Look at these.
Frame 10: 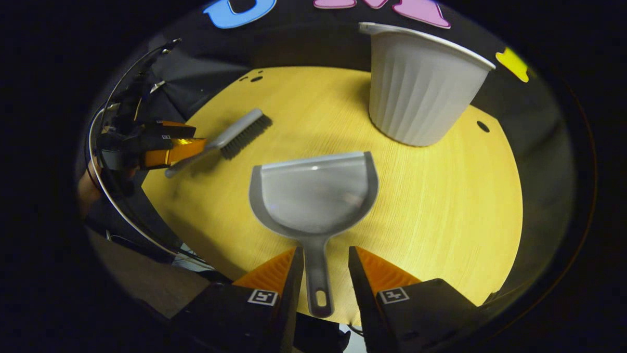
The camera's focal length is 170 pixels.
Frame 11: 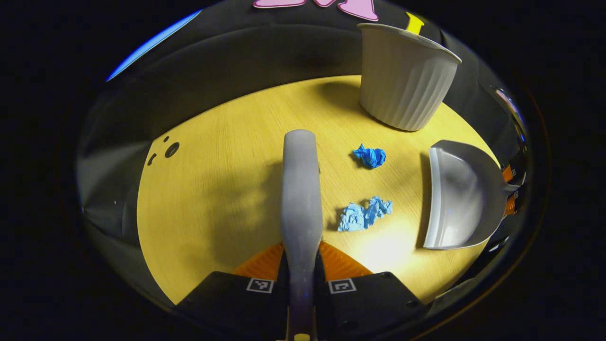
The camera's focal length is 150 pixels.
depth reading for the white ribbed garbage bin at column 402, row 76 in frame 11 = 148 millimetres
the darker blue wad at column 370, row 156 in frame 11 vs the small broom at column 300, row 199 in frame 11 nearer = the small broom
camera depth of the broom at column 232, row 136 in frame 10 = 278 millimetres
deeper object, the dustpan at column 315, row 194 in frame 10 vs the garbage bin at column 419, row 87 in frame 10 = the dustpan
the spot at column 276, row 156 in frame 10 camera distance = 285 millimetres
